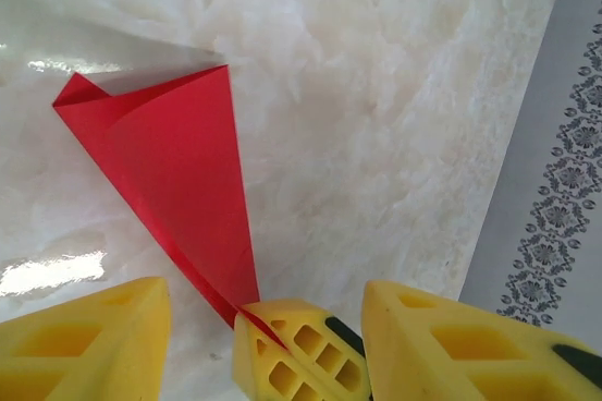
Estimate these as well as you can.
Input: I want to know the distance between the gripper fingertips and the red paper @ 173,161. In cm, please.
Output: 11.1 centimetres.
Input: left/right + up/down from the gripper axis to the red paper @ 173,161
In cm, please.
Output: 4.2 centimetres to the left, 2.1 centimetres down.
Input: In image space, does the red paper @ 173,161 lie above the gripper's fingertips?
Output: Yes.
